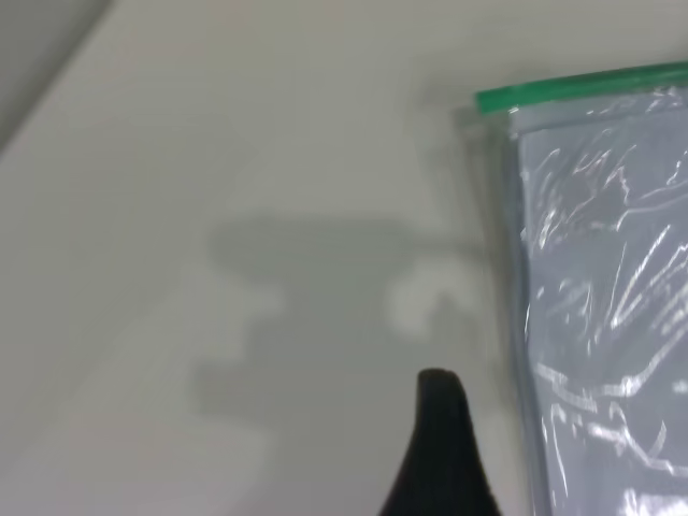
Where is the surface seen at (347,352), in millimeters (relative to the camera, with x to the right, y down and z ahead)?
(-2, 40, 302)

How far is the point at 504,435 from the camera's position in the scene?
0.304 m

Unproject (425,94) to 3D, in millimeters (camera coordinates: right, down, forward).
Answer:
(34, -80, 307)

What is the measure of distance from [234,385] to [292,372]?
27 mm

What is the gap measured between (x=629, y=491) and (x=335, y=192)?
0.193 meters

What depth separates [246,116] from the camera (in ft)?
0.993

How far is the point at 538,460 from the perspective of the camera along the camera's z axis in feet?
0.997

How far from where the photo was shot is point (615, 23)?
31.2cm

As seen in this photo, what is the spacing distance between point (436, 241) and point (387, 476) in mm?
111

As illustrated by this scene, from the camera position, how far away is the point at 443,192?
0.306 m

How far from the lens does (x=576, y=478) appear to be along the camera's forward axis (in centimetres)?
30.5

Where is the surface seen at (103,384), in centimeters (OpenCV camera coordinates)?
(-11.1, 5.3, 29.7)

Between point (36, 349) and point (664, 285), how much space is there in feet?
0.941

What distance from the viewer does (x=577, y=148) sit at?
1.000 feet

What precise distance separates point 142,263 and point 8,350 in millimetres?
70

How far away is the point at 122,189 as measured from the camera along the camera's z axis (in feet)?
0.981

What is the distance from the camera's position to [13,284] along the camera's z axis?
0.971 ft

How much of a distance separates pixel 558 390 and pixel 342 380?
100 millimetres
